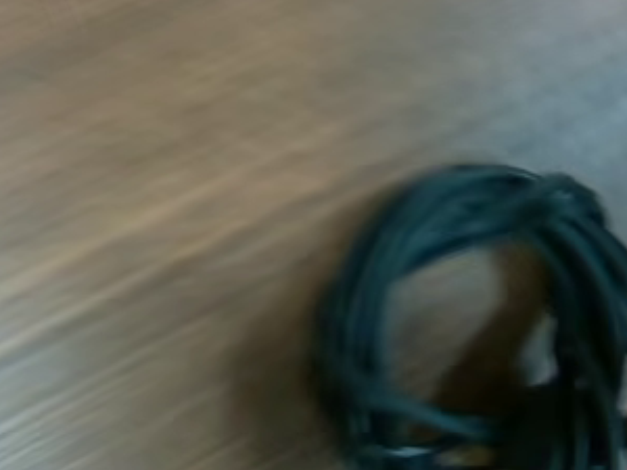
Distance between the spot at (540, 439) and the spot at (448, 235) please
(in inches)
About 2.2 inches, straight-line.
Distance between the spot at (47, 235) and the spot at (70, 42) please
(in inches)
About 1.8 inches, straight-line.
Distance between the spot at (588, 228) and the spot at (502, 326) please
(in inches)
About 1.4 inches, straight-line.
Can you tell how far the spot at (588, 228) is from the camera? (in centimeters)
18.0 centimeters or so.
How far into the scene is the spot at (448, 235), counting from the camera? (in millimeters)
I'd estimate 176 millimeters.
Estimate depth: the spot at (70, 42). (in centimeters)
The depth is 15.9 centimeters.
